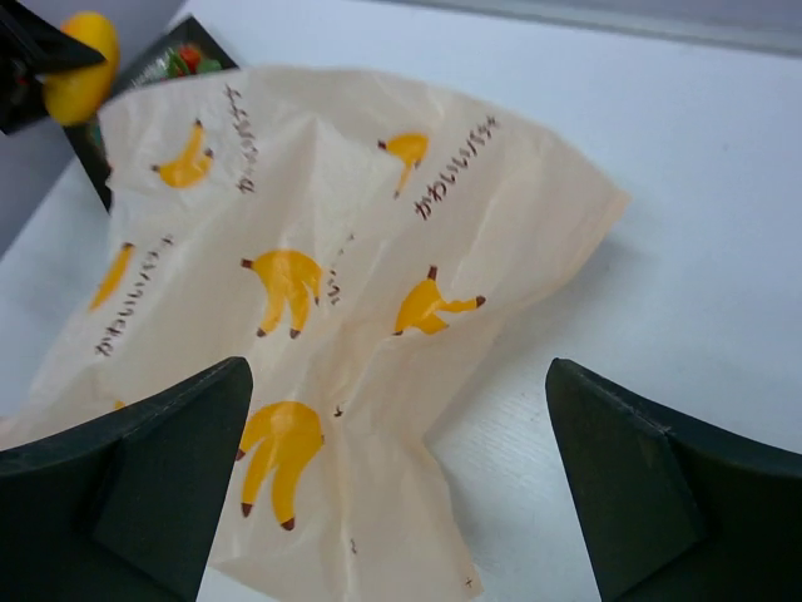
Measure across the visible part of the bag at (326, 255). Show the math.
Real size ≈ 29.0 cm
Edge pixels: (211, 563), (394, 77)
Size in the image = √((394 − 211)² + (563 − 77)²) = 519 px
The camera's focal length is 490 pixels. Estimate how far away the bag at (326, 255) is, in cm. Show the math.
Distance from the camera = focal length × real size / size in the image = 490 × 29.0 / 519 = 27.4 cm
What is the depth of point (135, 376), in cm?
27.7
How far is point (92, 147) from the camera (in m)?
0.548
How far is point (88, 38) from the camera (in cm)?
45.8
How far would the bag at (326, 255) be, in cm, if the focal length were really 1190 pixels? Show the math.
Distance from the camera = focal length × real size / size in the image = 1190 × 29.0 / 519 = 66.5 cm
